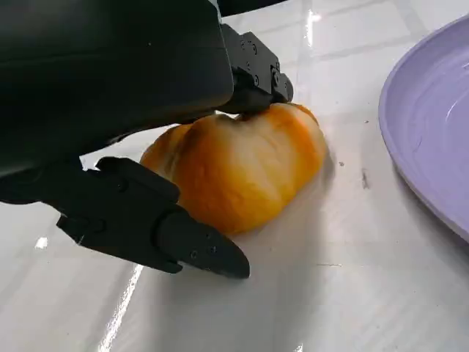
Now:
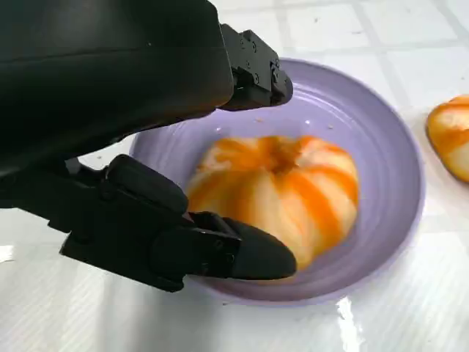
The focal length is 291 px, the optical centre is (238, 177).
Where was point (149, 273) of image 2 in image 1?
on the gripper
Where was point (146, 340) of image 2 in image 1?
out of view
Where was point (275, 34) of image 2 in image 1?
out of view
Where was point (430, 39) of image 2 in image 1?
out of view
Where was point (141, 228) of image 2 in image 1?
on the gripper
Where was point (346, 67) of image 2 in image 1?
out of view
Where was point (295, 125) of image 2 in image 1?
out of view
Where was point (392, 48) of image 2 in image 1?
out of view
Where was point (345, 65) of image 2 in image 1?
out of view
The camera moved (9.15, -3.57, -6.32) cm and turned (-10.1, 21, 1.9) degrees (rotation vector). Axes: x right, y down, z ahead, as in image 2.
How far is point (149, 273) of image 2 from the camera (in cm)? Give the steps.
Match in image 1: it moves with the camera, so can't triangulate
Depth by eye ≈ 8.8 cm
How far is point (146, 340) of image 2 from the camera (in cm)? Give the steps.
Match in image 1: out of view, so can't triangulate
Depth by eye ≈ 16.8 cm
